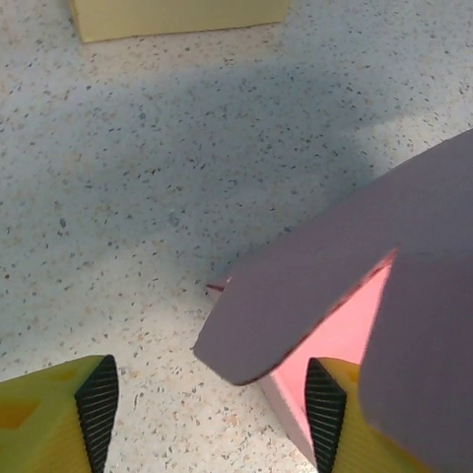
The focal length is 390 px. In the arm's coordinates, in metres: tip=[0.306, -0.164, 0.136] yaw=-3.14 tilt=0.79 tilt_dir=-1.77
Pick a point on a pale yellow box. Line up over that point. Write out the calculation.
Pale yellow box: pixel (101, 20)
Where the gripper would land: (166, 363)
Error right in the image ≈ -0.051 m
Error up in the image ≈ 0.204 m
Image right, in the arm's axes = (cos(yaw), sin(yaw)) = (cos(-3.14), sin(-3.14)) = (-1.000, -0.002)
Image up, in the arm's axes = (-sin(yaw), cos(yaw)) = (0.002, -1.000)
Move = error right · image right + error up · image up = -0.051 · (-1.000, -0.002) + 0.204 · (0.002, -1.000) = (0.051, -0.204) m
New position = tip + move = (0.306, -0.164) + (0.051, -0.204) = (0.357, -0.368) m
Length of the move = √(0.051² + (-0.204)²) = 0.210 m
Already lined up (within 0.02 m)? 0.210 ≥ 0.02, so no
